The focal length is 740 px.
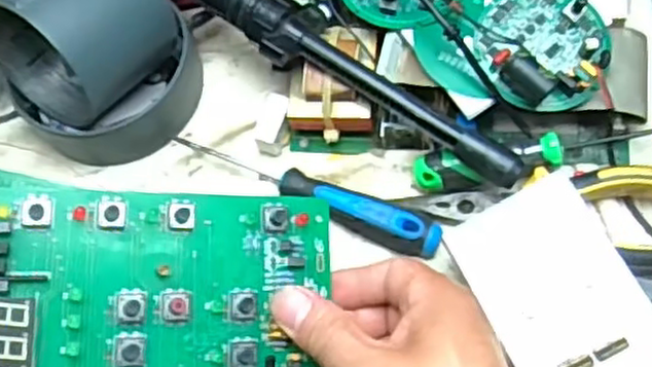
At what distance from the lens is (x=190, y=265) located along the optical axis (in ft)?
1.095

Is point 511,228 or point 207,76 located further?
point 207,76

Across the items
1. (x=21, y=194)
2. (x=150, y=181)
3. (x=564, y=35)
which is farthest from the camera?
(x=150, y=181)

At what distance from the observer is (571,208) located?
13.73 inches

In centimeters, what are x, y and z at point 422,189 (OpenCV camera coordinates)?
(5.3, 0.3, 41.0)

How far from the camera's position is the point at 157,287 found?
12.80 inches

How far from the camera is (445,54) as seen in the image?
395 mm

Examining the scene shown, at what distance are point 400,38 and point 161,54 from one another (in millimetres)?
136

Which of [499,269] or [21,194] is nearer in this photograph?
[21,194]

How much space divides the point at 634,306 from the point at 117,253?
0.748 ft

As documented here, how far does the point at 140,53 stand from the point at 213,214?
120 mm

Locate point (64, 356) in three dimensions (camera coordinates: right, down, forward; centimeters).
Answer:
(-10.7, 7.1, 31.0)

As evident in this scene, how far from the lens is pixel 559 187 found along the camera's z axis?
1.161 ft

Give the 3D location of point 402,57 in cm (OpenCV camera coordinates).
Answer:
(4.2, -7.0, 40.5)

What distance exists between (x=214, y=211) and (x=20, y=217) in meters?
0.081

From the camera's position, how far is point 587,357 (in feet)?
1.093

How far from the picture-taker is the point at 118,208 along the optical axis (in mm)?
322

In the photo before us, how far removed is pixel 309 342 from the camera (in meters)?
0.324

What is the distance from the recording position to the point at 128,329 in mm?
319

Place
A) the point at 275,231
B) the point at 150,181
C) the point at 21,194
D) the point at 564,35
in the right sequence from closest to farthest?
the point at 21,194 < the point at 275,231 < the point at 564,35 < the point at 150,181

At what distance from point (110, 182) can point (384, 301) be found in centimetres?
17.9

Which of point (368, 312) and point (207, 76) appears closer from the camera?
point (368, 312)

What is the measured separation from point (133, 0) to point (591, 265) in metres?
0.267
